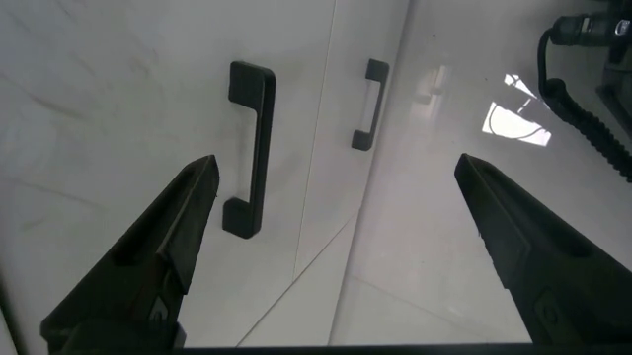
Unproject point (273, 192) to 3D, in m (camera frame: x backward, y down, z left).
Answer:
(-0.230, 0.009, 0.027)

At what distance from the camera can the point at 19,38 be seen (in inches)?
3.44

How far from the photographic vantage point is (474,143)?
487 mm

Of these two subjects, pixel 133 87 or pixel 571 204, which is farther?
pixel 571 204

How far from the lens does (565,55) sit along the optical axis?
39.9 centimetres

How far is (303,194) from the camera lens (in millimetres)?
274

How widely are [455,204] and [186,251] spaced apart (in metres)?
0.51

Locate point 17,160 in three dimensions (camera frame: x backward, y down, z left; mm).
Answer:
(-95, -6, 88)

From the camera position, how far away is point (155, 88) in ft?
0.41

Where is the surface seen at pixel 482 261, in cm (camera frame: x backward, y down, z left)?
(-52.2, 13.5, -28.4)

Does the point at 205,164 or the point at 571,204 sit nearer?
the point at 205,164

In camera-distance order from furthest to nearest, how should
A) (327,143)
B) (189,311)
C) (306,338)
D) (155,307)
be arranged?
(306,338)
(327,143)
(189,311)
(155,307)

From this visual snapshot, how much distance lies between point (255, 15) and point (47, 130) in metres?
0.11

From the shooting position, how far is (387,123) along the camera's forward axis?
21.59 inches

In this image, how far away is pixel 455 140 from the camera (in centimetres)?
50.0

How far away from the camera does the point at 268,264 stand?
0.26 m

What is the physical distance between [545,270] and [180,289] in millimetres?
96

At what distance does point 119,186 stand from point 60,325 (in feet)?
0.24

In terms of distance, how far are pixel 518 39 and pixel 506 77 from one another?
0.163 feet

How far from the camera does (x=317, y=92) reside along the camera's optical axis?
23.8 cm

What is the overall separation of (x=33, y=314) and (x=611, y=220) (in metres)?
0.62

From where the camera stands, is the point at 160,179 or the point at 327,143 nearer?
the point at 160,179

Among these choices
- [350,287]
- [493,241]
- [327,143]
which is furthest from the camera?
[350,287]
